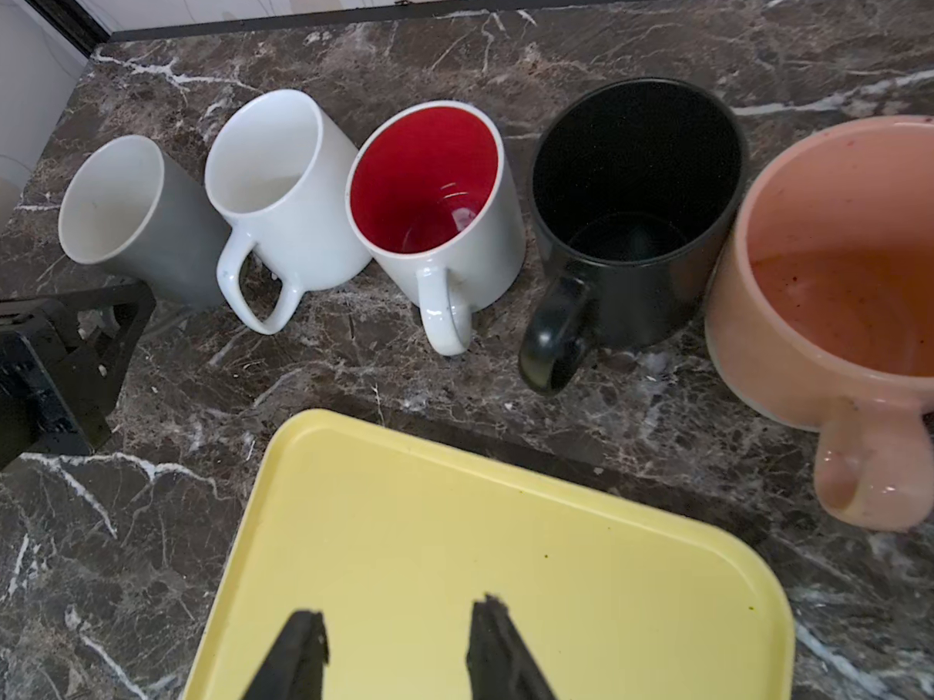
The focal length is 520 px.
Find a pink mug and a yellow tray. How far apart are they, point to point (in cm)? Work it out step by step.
Pink mug: pixel (906, 282), depth ~ 22.1 cm
Yellow tray: pixel (457, 520), depth ~ 27.5 cm
Offset across the image ~ 21.8 cm
Depth offset = 27.5 - 22.1 = 5.4 cm
Total distance = sqrt(offset across the image**2 + depth offset**2) = sqrt(21.8**2 + 5.4**2) = 22.5 cm
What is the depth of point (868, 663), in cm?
20.4
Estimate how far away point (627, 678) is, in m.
0.23
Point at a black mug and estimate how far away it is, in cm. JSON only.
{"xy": [634, 201], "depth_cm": 27.5}
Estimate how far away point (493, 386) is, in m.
0.29
